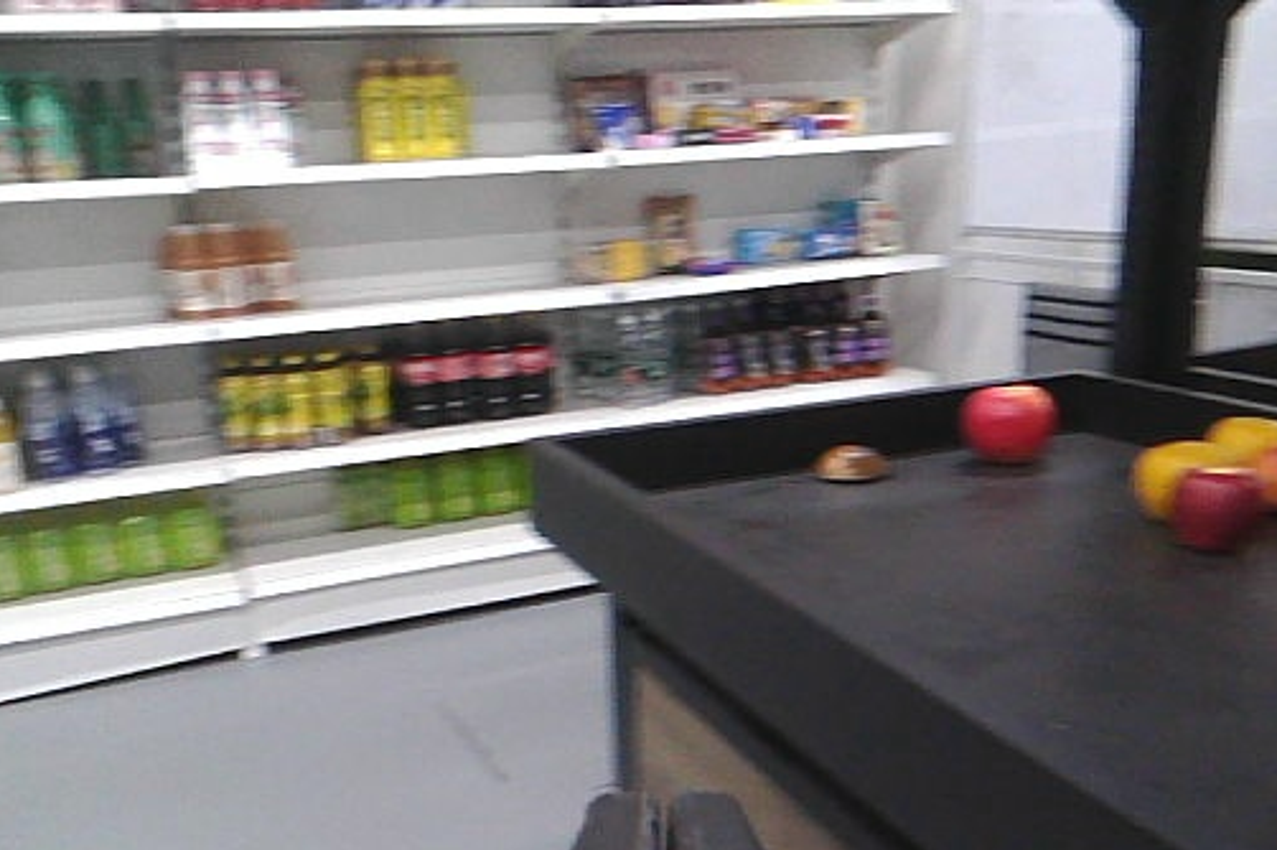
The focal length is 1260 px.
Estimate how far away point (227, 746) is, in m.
2.375
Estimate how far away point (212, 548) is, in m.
2.891
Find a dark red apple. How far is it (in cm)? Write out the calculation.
Location: (1008, 421)
Opposite edges: (960, 423), (1056, 423)
Span in the image = 1056 − 960 = 96 px
Actual span ≈ 10.3 cm
Depth = focal length × actual span / span in the image = 1260 × 10.3 / 96 = 135.2 cm
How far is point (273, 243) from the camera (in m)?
2.817
